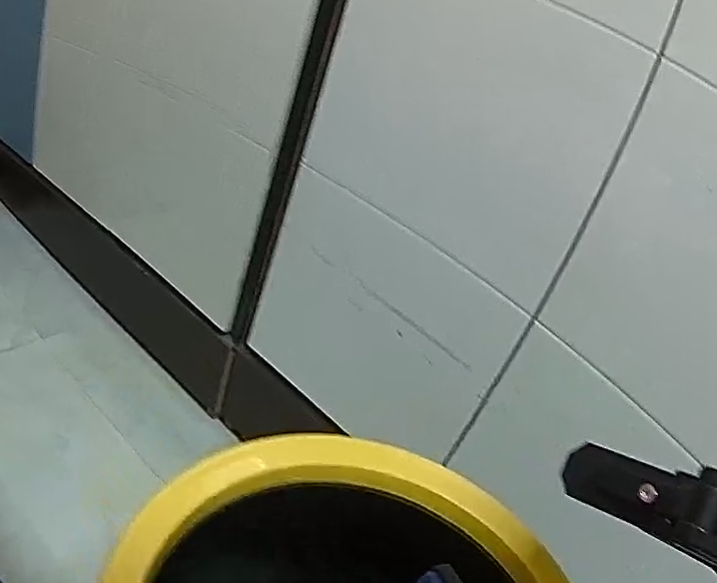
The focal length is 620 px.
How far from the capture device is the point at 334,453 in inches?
13.63

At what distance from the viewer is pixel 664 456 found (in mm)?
577

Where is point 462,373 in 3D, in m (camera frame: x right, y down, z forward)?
(0.126, 0.094, 0.724)

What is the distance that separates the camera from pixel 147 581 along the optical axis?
0.236 m

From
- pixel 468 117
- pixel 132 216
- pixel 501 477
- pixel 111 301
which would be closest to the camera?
pixel 468 117

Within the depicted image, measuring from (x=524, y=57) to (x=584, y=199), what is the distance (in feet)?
0.506

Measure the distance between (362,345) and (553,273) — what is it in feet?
0.952

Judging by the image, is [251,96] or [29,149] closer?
[251,96]

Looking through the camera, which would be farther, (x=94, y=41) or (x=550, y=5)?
(x=94, y=41)

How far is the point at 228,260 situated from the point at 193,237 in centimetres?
9.0

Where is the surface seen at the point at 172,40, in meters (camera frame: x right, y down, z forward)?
(-0.270, -0.411, 0.892)

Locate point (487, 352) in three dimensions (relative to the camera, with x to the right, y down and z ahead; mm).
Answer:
(150, 66, 697)

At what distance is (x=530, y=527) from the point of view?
694 mm

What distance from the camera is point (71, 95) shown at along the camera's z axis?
110.8cm

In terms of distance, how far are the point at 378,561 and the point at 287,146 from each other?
0.586 metres

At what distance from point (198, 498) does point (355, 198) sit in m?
0.538

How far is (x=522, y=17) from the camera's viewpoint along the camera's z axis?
0.580 metres

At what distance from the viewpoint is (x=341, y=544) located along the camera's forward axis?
367 millimetres

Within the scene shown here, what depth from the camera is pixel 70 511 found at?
31.73 inches

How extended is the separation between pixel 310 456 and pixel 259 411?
0.669 metres

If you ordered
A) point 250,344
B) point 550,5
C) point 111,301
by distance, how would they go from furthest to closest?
point 111,301 > point 250,344 > point 550,5

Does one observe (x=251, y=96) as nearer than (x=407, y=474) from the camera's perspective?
No

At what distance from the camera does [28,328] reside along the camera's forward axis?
3.614 feet
